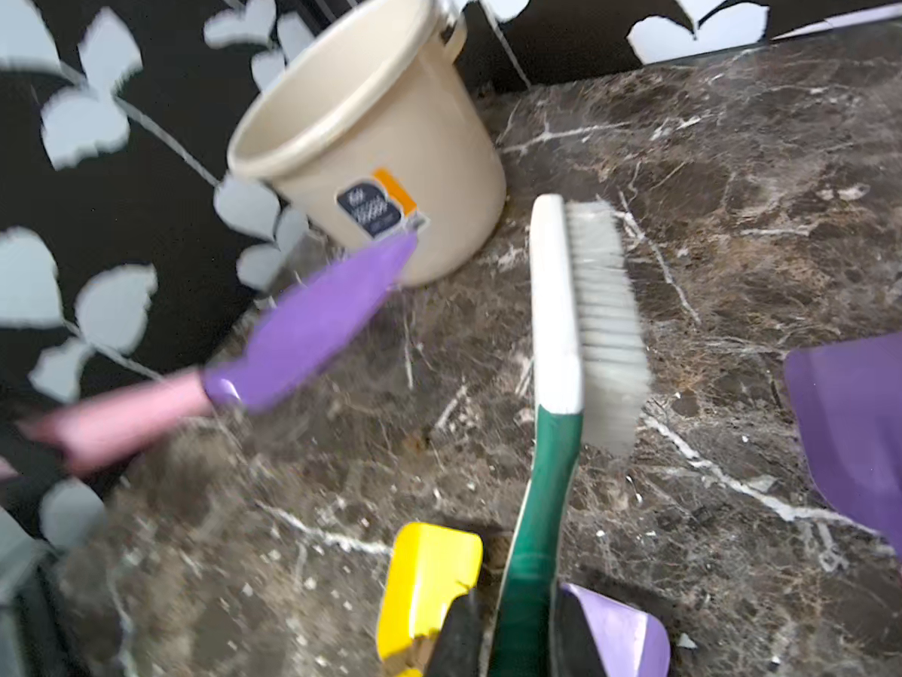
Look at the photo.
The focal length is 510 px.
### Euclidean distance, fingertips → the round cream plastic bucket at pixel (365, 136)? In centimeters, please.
34.3 centimetres

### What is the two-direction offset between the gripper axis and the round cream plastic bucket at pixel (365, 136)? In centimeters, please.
left 10.6 centimetres, then up 3.9 centimetres

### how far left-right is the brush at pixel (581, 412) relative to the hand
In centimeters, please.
right 1.7 centimetres

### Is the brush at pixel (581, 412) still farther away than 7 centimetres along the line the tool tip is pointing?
no

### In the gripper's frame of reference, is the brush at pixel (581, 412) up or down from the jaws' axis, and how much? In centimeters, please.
up 1.7 centimetres

